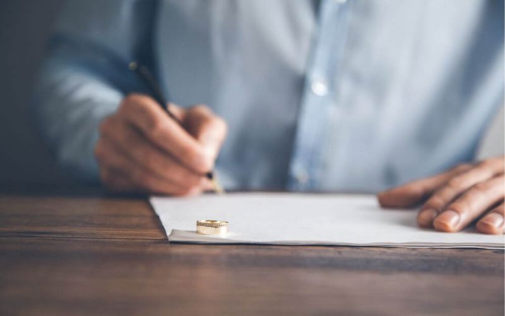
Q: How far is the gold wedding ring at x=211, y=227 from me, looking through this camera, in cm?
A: About 46.0 centimeters from the camera.
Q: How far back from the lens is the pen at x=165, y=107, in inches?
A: It's roughly 26.3 inches from the lens.
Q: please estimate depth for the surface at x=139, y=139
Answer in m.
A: The depth is 0.649 meters.
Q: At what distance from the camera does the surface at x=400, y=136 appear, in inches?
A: It's 34.0 inches away.
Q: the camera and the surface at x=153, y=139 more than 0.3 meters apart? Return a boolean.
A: true
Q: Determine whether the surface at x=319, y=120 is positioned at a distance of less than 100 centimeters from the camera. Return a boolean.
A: true
